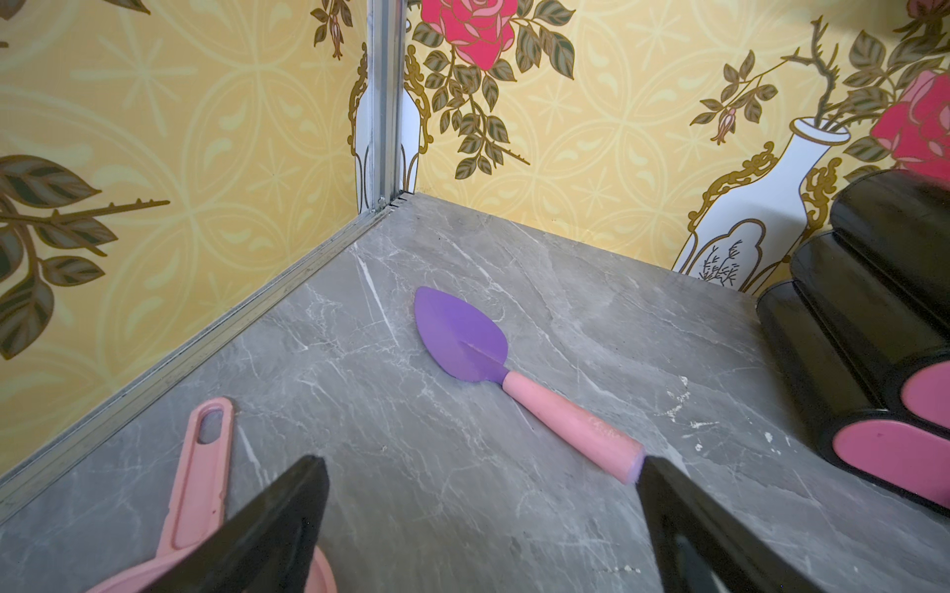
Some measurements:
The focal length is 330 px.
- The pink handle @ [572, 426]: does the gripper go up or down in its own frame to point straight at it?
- The gripper should go down.
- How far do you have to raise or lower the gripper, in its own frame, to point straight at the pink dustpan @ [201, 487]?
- It's 81 millimetres down in the gripper's frame.
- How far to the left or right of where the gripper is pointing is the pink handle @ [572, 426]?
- Maybe 64 millimetres right.
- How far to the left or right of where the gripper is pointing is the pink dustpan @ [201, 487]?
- Maybe 147 millimetres left.
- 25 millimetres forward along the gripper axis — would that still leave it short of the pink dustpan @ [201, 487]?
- Yes.
